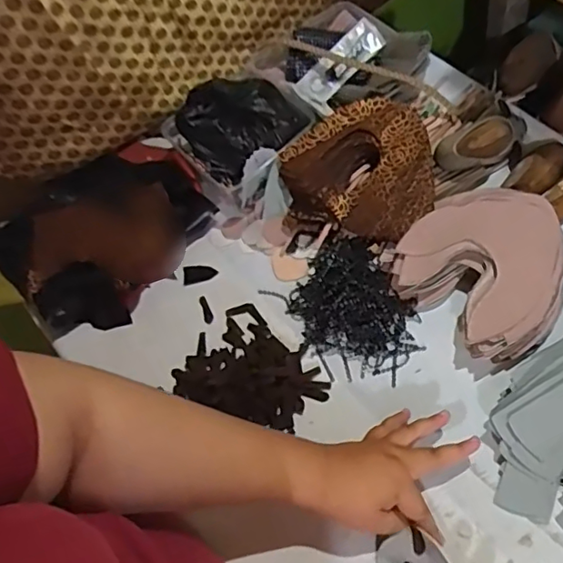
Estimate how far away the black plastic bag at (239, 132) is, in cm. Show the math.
Edge pixels: (205, 169), (295, 96)
Real span ≈ 15.4 cm
Apparent span = sqrt((295 - 205)^2 + (169 - 96)^2) = 116 px
Focal length ≈ 570 px
Distance from the camera = focal length * real span / apparent span = 570 * 15.4 / 116 = 75.7 cm
